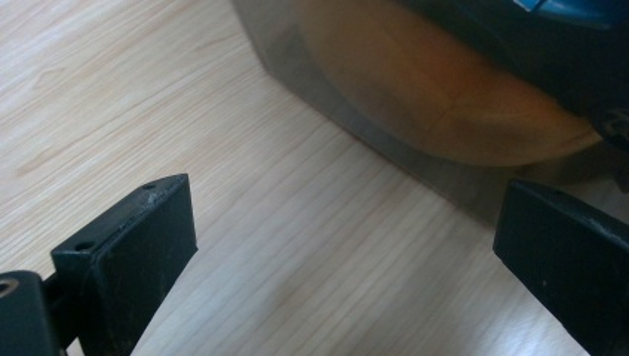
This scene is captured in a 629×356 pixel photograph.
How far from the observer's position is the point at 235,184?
0.500 ft

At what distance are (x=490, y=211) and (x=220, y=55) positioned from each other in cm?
16.7

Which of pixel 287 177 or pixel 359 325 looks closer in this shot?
pixel 359 325

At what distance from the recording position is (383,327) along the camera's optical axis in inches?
4.69

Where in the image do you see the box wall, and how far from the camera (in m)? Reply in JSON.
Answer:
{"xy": [386, 126], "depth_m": 0.139}

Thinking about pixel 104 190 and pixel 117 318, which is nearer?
pixel 117 318

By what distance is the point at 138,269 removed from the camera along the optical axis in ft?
0.221

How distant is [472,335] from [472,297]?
0.53 inches

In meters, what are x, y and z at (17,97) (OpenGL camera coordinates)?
(-0.182, 0.050, -0.196)

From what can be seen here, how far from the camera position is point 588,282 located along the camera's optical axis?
0.066m

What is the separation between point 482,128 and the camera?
9.2 centimetres

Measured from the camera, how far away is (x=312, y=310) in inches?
4.89

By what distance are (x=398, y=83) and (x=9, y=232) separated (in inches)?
7.46

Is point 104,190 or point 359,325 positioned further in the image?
point 104,190

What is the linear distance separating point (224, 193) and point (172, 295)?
0.048 m

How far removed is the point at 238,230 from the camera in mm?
142

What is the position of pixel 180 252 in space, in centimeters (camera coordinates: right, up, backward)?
(-3.5, -1.9, -8.3)

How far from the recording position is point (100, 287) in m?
0.057
